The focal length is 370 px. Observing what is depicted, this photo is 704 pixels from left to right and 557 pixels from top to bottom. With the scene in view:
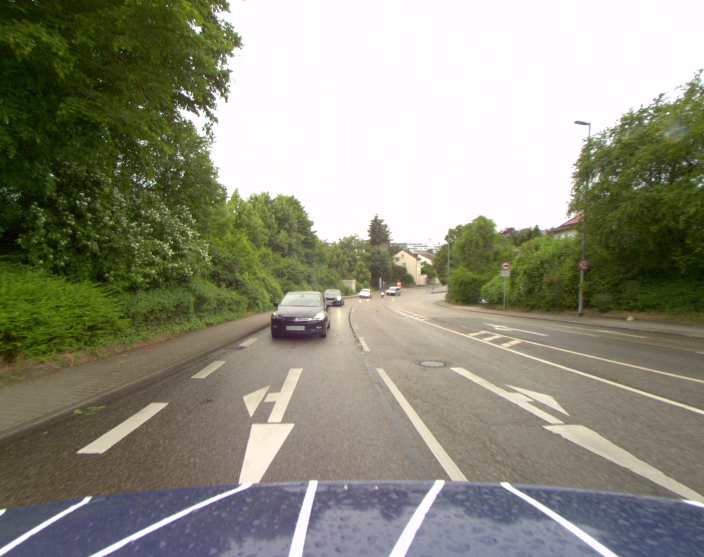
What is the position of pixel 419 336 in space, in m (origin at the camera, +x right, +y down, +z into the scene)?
(2.17, 1.95, 12.86)

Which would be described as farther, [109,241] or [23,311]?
[109,241]

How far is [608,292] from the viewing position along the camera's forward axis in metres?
20.2

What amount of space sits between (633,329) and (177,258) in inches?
677

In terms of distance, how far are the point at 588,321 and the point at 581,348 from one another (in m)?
9.79

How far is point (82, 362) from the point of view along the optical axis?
6.83 m

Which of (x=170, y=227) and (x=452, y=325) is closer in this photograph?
(x=170, y=227)

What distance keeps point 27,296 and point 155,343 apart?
3655 millimetres

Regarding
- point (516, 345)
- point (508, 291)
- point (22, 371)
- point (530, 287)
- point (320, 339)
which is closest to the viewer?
point (22, 371)

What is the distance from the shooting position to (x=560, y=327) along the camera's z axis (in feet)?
54.1

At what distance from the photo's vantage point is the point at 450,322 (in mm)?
18458

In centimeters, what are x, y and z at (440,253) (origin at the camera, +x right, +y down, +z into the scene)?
(1484, -427, 6743)

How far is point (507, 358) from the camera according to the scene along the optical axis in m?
8.88

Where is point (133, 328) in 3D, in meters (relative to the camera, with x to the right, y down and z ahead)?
(-5.52, 1.26, 8.80)

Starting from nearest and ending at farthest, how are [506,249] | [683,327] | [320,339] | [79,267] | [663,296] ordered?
[79,267] → [320,339] → [683,327] → [663,296] → [506,249]

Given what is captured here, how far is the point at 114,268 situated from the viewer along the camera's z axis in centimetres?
887

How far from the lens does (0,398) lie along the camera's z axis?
4865 millimetres

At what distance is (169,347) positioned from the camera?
936cm

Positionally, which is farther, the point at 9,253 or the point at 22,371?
the point at 9,253

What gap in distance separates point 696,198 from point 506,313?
12.2 metres

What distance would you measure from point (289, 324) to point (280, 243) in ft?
109

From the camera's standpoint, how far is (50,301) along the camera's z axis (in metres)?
6.71

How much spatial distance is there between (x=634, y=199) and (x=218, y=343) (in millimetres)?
17118
